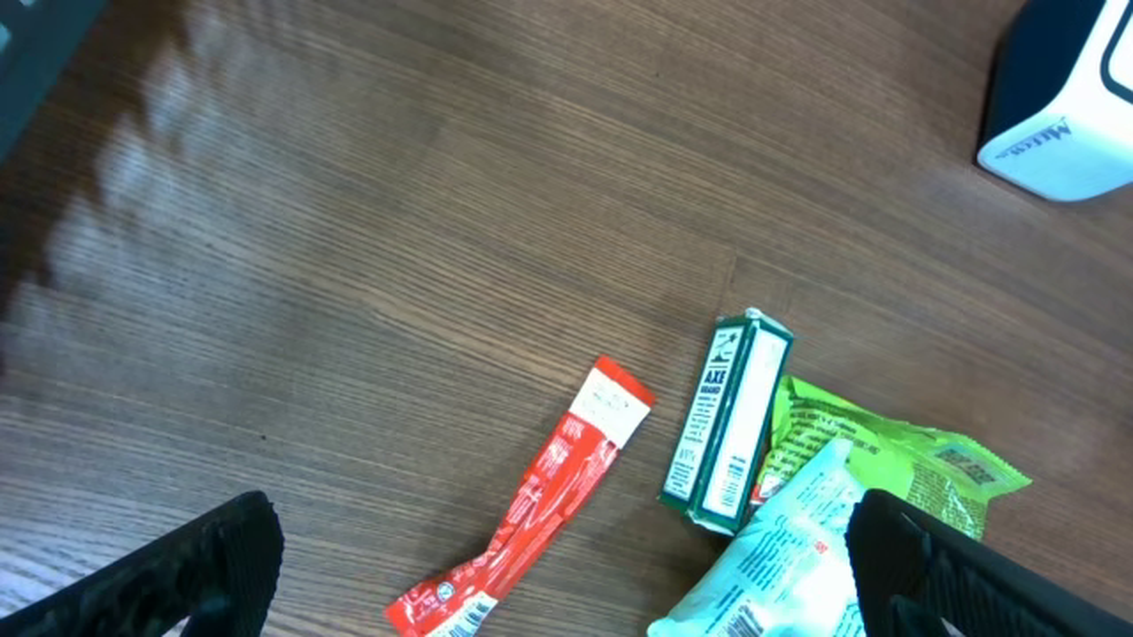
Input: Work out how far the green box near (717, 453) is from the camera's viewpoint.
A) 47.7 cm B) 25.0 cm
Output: B
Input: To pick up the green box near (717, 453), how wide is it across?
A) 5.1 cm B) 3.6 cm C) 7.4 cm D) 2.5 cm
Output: B
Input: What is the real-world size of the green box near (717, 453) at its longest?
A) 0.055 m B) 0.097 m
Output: B
